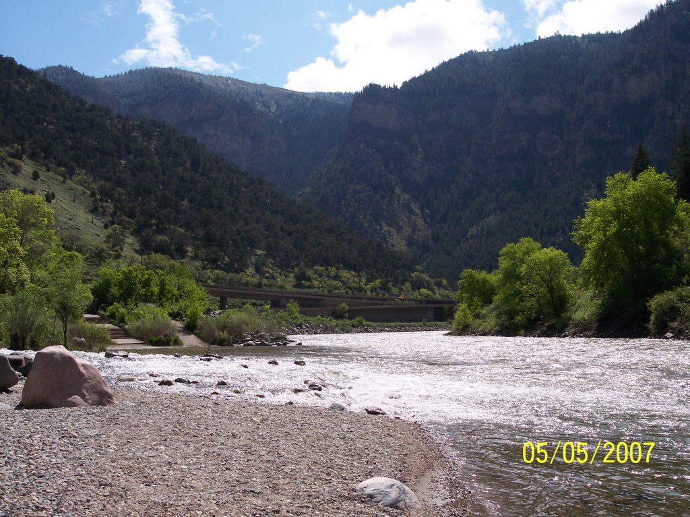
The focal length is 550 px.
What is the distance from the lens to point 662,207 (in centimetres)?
4775

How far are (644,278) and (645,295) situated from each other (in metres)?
1.66

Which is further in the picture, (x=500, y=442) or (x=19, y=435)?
(x=500, y=442)

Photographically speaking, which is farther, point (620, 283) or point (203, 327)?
point (203, 327)

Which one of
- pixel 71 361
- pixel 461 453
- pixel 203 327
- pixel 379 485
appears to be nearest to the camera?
pixel 379 485

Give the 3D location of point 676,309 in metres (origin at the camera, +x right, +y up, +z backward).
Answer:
(24.02, -3.67, -39.94)

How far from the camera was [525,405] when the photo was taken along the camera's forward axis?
16.4m

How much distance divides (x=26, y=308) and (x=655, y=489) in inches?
1210

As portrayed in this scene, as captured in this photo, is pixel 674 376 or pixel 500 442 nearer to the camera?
pixel 500 442

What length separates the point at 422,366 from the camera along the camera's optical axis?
98.2ft

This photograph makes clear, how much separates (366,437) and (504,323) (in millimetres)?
57993

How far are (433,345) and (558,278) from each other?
658 inches

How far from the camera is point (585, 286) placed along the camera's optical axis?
52438 millimetres

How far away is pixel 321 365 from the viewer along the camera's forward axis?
30.9m

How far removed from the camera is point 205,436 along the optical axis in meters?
11.1

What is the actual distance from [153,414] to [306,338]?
6624 cm

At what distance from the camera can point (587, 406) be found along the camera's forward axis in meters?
15.8

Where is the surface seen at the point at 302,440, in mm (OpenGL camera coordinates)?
(-894, -3802, -11508)

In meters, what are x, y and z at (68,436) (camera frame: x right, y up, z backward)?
(-5.00, -3.21, -9.95)

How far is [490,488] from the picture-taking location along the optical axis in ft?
30.5

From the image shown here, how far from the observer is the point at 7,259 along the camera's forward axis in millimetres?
41656

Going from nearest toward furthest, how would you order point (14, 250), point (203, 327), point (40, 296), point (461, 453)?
point (461, 453)
point (40, 296)
point (14, 250)
point (203, 327)

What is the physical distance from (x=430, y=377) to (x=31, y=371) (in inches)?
618
